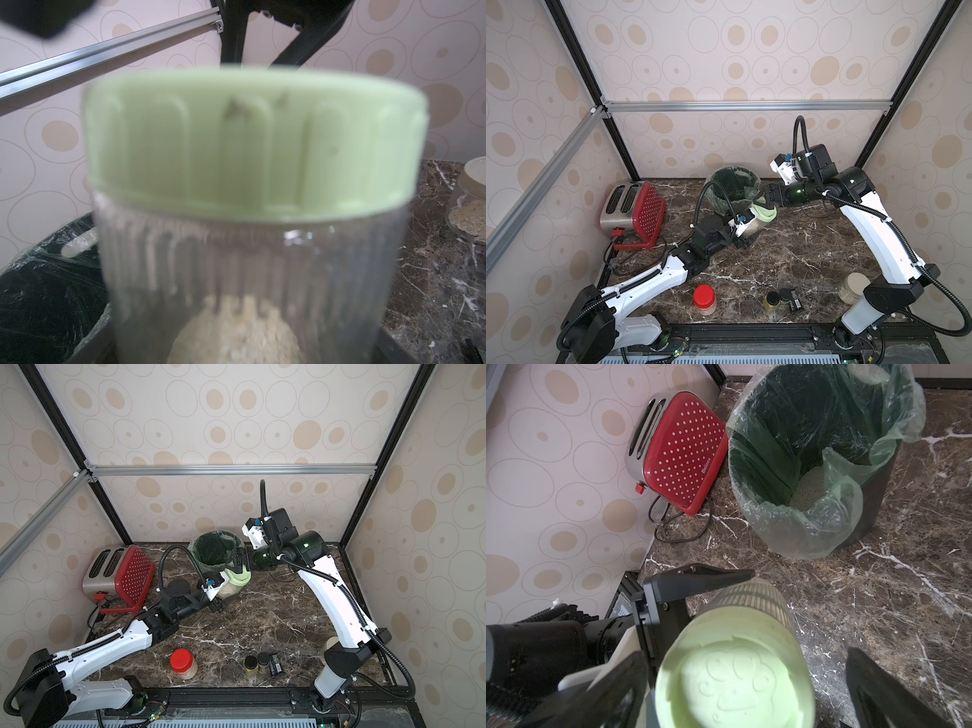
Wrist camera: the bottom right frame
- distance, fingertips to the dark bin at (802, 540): 14.3 cm
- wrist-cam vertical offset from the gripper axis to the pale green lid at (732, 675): down: 0.3 cm
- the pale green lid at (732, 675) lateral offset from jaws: left: 0.6 cm
